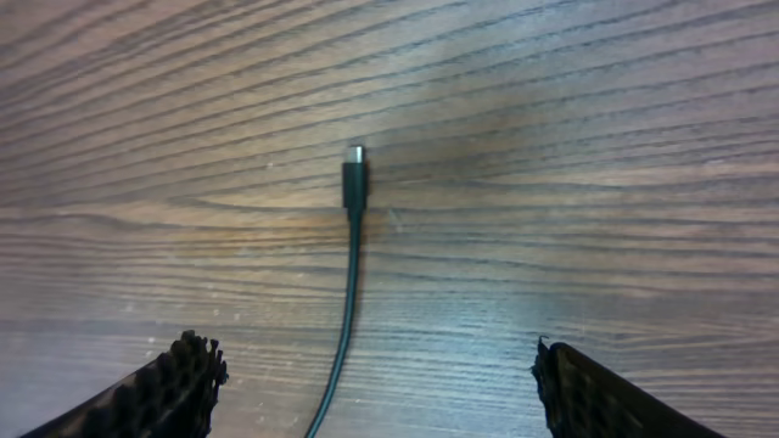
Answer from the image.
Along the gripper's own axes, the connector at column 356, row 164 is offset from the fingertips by 13mm left, 21mm up and 93mm forward.
